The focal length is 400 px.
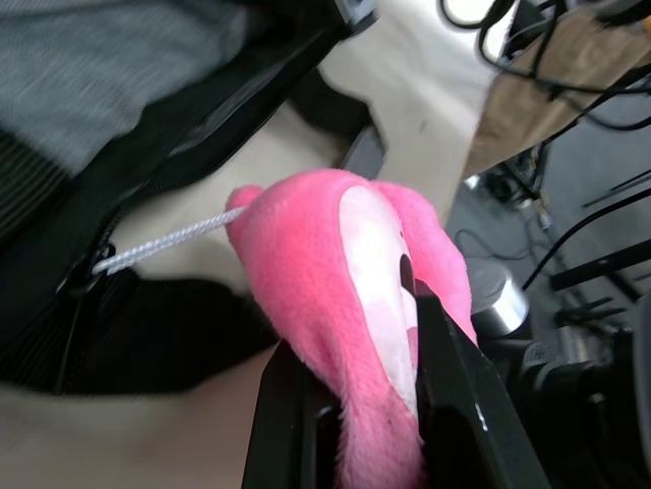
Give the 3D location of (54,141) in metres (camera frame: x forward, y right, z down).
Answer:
(0.110, -0.075, -0.028)

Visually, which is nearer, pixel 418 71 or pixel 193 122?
pixel 193 122

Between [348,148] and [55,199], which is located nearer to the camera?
[55,199]

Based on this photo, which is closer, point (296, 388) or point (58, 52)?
point (296, 388)

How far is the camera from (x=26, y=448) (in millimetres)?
83

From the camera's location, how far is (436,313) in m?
0.069

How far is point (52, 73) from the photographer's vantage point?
11.6 cm

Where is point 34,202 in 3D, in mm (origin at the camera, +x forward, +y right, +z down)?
(98, -72, -10)

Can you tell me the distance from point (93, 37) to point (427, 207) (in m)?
0.118

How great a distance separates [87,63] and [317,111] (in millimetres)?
90

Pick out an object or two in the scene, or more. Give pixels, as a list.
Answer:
- thin grey cord (169, 242)

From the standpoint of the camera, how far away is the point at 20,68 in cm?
11.1

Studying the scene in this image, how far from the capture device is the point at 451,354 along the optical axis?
0.063 meters

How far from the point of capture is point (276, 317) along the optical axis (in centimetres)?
6.4

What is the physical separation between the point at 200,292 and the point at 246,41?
11.2 cm

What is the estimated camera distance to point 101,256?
0.105 meters

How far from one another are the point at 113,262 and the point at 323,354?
7.5cm

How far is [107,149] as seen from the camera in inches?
4.70
